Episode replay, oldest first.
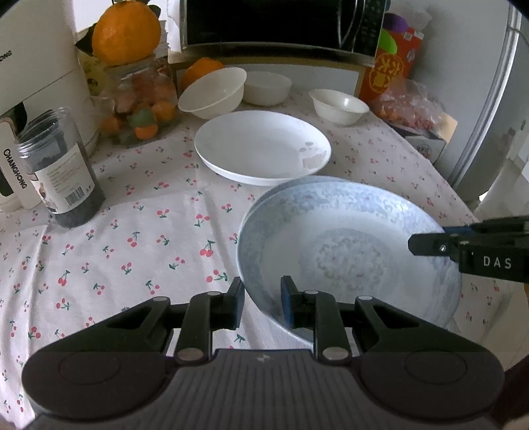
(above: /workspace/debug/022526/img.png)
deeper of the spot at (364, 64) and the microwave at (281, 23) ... spot at (364, 64)
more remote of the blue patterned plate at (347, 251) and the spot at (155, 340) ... blue patterned plate at (347, 251)
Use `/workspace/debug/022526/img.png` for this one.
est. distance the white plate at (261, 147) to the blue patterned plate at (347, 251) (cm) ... 20.3
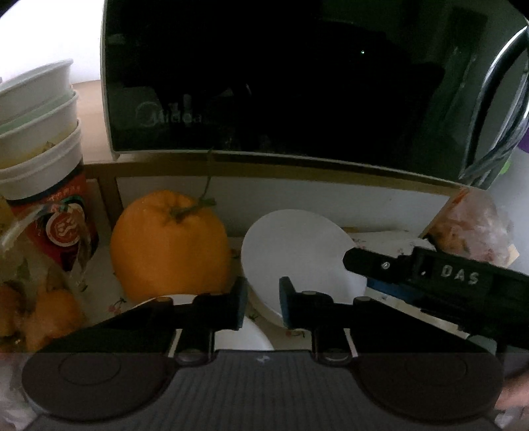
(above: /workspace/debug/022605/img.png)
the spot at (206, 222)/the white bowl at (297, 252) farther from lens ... white bowl at (297, 252)
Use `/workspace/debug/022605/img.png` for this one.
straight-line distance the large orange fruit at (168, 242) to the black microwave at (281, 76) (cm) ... 13.4
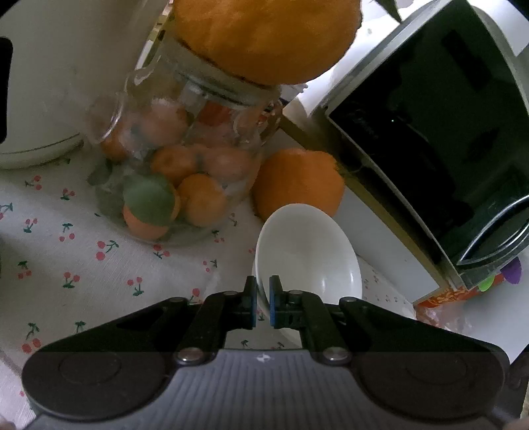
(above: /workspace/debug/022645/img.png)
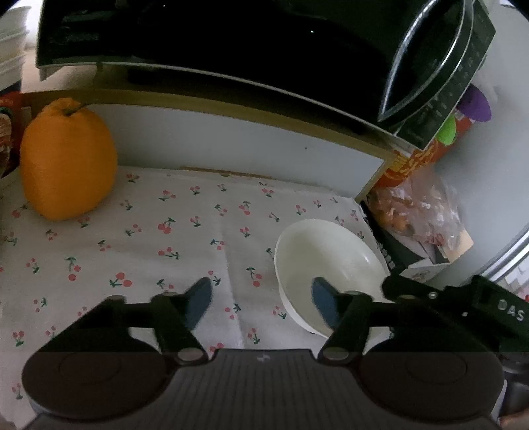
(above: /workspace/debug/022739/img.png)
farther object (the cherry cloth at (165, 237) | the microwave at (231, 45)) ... cherry cloth
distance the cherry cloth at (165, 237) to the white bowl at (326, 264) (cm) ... 14.8
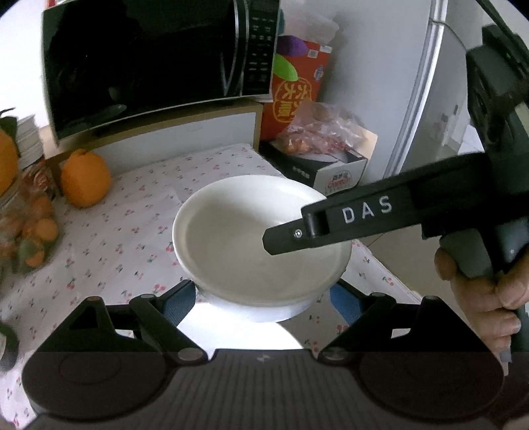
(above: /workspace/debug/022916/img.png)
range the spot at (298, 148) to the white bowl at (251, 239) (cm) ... 56.9
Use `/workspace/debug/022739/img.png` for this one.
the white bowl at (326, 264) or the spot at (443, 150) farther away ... spot at (443, 150)
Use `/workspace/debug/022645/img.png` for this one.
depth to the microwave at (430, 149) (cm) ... 22.7
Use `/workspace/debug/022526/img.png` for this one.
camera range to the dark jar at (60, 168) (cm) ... 16.9
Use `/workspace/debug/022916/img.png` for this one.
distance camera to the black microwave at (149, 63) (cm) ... 31.5
